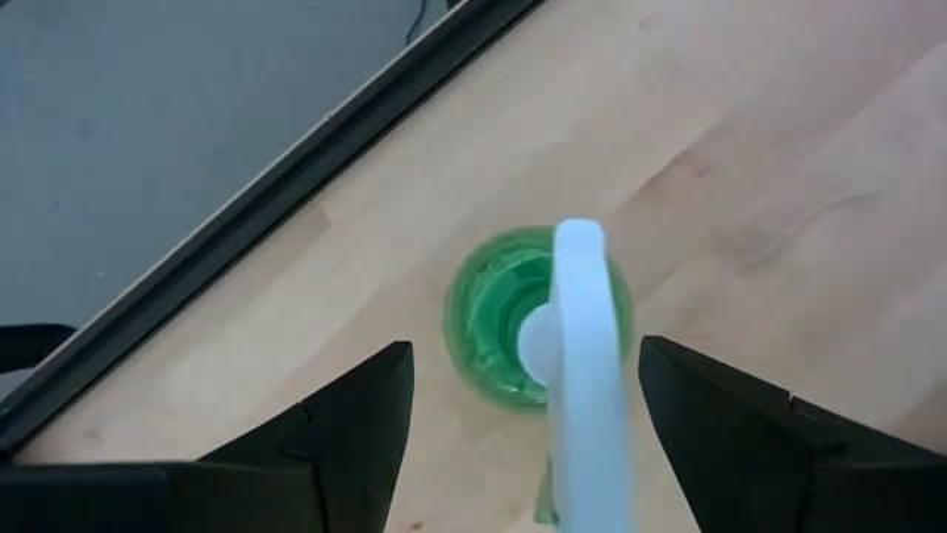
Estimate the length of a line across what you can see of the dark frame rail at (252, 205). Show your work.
True size ≈ 2.4 cm
Edge pixels: (241, 192), (272, 228)
Size in pixels = sqrt((272 - 241)^2 + (228 - 192)^2) = 48 px
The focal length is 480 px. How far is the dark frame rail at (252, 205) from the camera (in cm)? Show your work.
Depth = focal length * true size / size in pixels = 480 * 2.4 / 48 = 24.0 cm
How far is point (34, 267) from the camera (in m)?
1.103
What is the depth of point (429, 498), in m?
0.265
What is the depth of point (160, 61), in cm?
112.2
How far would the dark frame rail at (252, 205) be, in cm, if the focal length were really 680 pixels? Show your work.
Depth = focal length * true size / size in pixels = 680 * 2.4 / 48 = 34.0 cm
